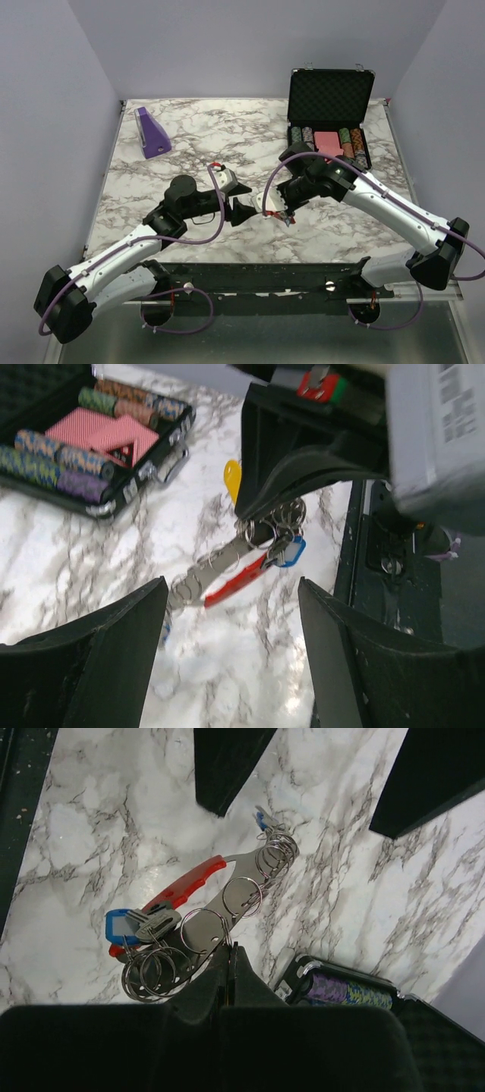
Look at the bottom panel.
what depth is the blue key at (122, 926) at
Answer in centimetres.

roughly 15.2 centimetres

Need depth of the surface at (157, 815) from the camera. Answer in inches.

roughly 11.2 inches

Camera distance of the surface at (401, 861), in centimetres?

roughly 40.8 centimetres

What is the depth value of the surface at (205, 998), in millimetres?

roughly 82 millimetres

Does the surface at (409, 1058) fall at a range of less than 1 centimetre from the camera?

no

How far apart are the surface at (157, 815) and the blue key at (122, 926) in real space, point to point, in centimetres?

roughly 16.7 centimetres

